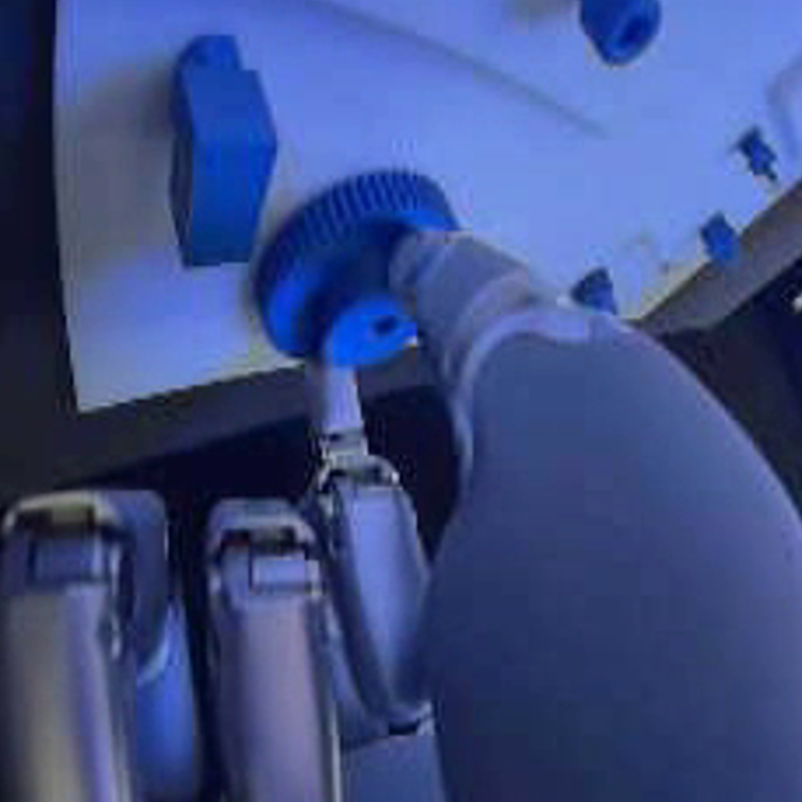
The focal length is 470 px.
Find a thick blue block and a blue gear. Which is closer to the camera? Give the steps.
Thick blue block: pixel (225, 131), depth: about 5.5 cm
Blue gear: pixel (323, 281), depth: about 11.7 cm
Compare the depths: 5.5 < 11.7
Answer: thick blue block
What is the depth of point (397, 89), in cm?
8.9
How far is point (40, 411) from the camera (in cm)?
11.0
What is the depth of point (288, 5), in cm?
6.2
